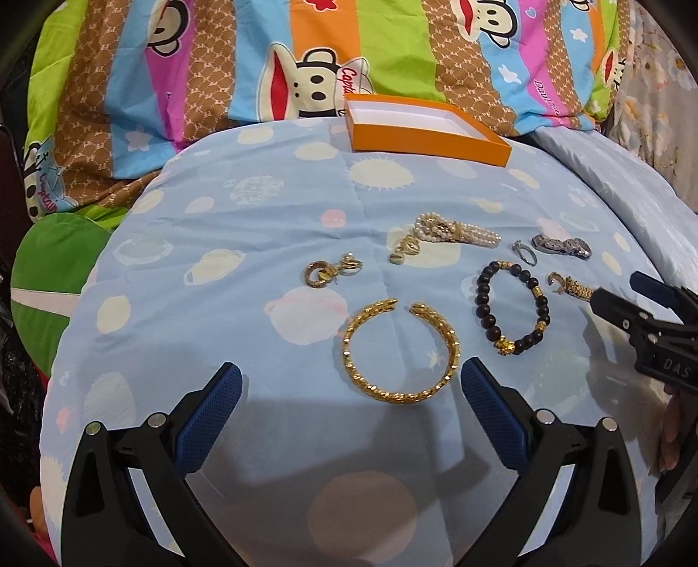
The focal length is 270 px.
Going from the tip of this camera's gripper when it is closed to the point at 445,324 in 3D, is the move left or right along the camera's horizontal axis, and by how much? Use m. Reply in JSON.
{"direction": "right", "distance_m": 0.053}

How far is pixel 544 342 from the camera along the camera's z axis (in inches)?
5.18

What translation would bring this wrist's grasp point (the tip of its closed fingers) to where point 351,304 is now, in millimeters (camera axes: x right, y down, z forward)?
(2, -23, 20)

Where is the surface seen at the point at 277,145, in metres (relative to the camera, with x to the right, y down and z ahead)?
(-0.086, -0.167, 0.287)

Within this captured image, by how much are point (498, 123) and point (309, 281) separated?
48.3 centimetres

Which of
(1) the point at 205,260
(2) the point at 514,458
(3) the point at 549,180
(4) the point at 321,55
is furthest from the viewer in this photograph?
(4) the point at 321,55

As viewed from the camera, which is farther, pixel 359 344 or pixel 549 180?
pixel 549 180

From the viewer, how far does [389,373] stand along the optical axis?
0.413 feet

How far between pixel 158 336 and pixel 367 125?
0.273 metres

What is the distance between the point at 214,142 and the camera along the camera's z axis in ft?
1.016

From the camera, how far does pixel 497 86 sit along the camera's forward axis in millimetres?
396

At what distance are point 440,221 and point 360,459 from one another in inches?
6.44

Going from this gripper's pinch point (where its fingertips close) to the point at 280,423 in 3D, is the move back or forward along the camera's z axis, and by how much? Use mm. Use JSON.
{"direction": "back", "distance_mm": 22}

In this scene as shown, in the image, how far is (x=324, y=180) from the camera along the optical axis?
0.234 meters

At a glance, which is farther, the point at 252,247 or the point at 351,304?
the point at 252,247

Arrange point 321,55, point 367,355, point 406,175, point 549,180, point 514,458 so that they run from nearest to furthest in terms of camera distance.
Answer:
point 514,458 → point 367,355 → point 406,175 → point 549,180 → point 321,55

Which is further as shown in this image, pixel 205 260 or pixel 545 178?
pixel 545 178

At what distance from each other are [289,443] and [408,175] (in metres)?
0.241

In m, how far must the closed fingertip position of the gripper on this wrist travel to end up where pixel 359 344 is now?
0.009

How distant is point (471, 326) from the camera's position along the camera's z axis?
0.465ft

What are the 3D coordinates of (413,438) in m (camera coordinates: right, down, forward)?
(0.030, 0.071, 0.105)

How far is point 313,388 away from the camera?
0.395ft

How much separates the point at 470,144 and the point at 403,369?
0.279 metres

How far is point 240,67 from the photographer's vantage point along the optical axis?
35.0 cm

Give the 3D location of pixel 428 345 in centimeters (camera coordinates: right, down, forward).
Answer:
(4.2, 3.3, 13.5)

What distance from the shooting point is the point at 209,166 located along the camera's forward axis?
26.0 centimetres

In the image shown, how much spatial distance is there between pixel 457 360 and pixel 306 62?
19.55 inches
